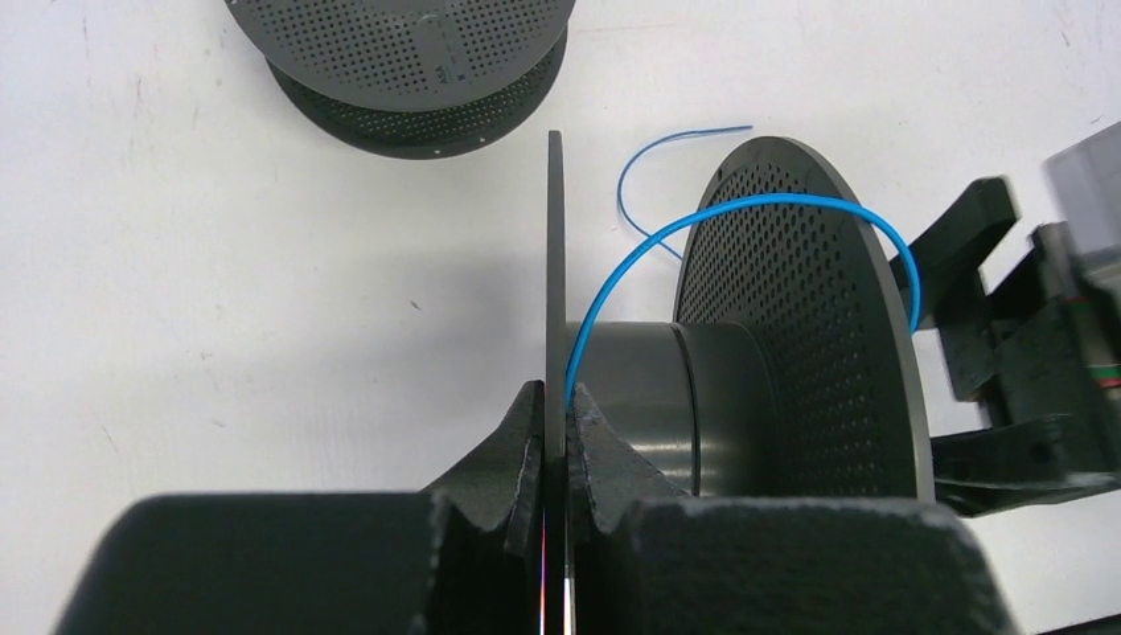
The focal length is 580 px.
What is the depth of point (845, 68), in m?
0.413
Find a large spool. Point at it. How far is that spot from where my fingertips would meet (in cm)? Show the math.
Where the fingertips would meet: at (562, 395), depth ≈ 14.9 cm
Large spool: at (418, 76), depth ≈ 30.0 cm
Ahead = object depth - fingertip depth = 30.0 - 14.9 = 15.1 cm
Right of the fingertips ≈ -7.7 cm
Down from the fingertips ≈ -14.9 cm
Total distance = sqrt(ahead^2 + right^2 + down^2) = sqrt(15.1^2 + (-7.7)^2 + (-14.9)^2) = 22.6 cm
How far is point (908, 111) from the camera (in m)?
0.415
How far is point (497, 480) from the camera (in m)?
0.081
